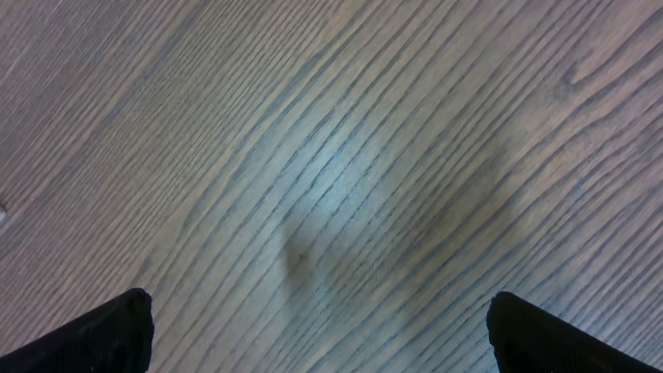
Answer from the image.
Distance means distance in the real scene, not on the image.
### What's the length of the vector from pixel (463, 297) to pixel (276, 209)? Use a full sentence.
As the crow flies, pixel (463, 297) to pixel (276, 209) is 118 mm.

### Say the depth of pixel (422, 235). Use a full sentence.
The picture puts pixel (422, 235) at a depth of 189 mm.

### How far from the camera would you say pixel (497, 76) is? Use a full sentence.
The range from the camera to pixel (497, 76) is 185 mm.

